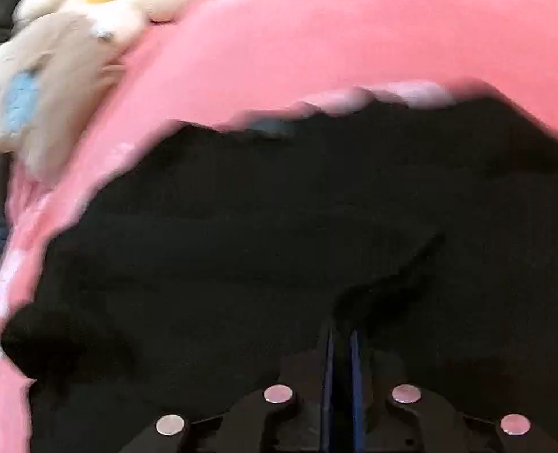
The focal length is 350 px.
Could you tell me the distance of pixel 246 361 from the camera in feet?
0.476

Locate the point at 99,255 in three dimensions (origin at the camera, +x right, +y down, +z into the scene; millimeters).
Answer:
(-123, 19, 217)

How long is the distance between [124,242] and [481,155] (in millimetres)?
211

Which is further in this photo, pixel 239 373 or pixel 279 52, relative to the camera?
pixel 279 52

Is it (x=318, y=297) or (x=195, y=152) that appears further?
(x=195, y=152)

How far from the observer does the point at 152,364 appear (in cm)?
16.7

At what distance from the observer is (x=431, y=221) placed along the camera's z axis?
14.2 centimetres

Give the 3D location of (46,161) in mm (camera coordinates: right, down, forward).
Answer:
(-381, -103, 469)

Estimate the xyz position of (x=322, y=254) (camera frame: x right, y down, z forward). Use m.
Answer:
(0.019, 0.012, 0.153)

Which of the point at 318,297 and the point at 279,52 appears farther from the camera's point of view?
the point at 279,52

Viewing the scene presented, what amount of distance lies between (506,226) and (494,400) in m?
0.073

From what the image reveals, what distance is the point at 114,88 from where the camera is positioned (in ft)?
1.600

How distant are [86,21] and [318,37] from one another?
48.8 cm

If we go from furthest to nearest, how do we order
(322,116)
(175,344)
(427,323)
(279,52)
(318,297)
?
1. (279,52)
2. (322,116)
3. (175,344)
4. (318,297)
5. (427,323)

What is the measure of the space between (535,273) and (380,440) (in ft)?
0.324

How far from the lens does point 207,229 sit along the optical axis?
188mm

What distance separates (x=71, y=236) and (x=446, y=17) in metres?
0.335

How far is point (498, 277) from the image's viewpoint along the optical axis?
0.390ft

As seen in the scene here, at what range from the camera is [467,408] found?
0.321 ft

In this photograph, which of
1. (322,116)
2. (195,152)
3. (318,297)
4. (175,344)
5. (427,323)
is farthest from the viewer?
(195,152)

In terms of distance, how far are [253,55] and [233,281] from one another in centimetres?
20.8

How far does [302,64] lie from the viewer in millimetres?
241

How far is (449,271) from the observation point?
129 mm
